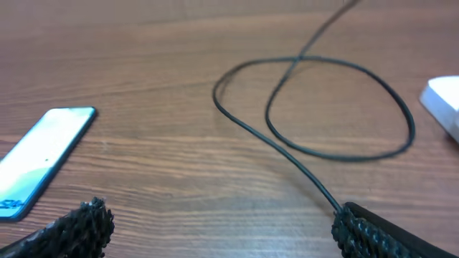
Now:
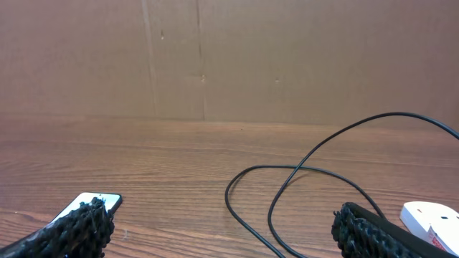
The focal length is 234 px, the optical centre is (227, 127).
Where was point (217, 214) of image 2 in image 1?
[206, 116]
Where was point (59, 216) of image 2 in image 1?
[29, 136]
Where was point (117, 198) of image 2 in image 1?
[91, 110]
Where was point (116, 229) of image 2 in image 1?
[94, 143]
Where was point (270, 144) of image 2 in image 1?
[266, 37]
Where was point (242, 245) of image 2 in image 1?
[236, 144]
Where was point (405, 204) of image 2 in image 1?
[430, 81]
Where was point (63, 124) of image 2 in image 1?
[21, 42]
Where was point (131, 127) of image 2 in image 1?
[101, 37]
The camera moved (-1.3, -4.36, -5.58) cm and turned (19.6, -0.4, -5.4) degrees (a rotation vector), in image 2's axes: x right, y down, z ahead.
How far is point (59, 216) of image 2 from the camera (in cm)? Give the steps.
In image 1: (29, 136)
Lens distortion: small
Without the rotation = (29, 136) rotated by (-19.6, 0.4, 5.4) degrees = (16, 200)
Disparity in x = 16 − 59 = -43 px
Pixels from centre = 16 − 227 = -211 px
Depth = (focal length × move right − pixels from centre × move ahead) ÷ disparity = (234 × (-1.3) − (-211) × (-5.58)) ÷ (-43) = (-304.2 − 1177.38) ÷ (-43) = -1481.58 ÷ (-43) = 34.5 cm
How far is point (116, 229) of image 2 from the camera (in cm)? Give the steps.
In image 1: (94, 143)
Lens distortion: small
Without the rotation = (94, 143) rotated by (-19.6, 0.4, 5.4) degrees = (81, 214)
Disparity in x = 81 − 116 = -35 px
Pixels from centre = 81 − 227 = -146 px
Depth = (focal length × move right − pixels from centre × move ahead) ÷ disparity = (234 × (-1.3) − (-146) × (-5.58)) ÷ (-35) = (-304.2 − 814.68) ÷ (-35) = -1118.88 ÷ (-35) = 32.0 cm
